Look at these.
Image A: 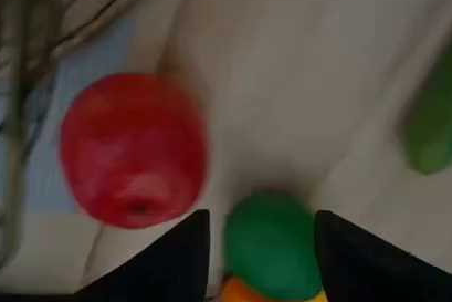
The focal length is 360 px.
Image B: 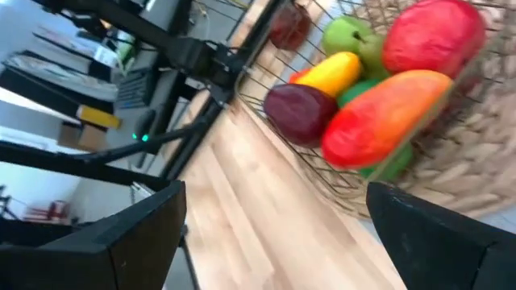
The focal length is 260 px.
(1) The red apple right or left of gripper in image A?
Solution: left
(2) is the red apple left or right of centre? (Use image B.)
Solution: right
